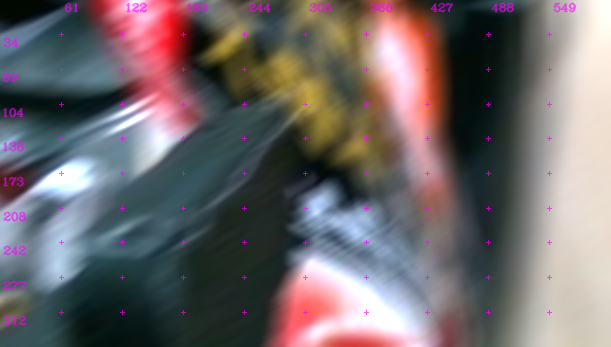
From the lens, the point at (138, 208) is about 7.2 cm away.
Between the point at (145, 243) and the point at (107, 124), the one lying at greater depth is the point at (107, 124).
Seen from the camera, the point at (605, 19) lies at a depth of 24.6 cm.
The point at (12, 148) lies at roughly 154.1 cm from the camera.
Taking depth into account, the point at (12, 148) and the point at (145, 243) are 155.9 cm apart.
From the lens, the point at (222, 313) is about 7.6 cm away.
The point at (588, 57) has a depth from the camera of 24.2 cm.
